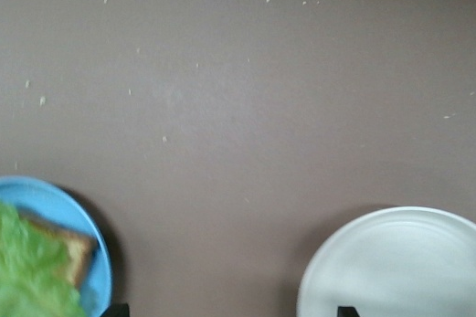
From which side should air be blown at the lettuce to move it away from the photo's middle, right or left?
right

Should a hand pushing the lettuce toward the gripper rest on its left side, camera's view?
yes

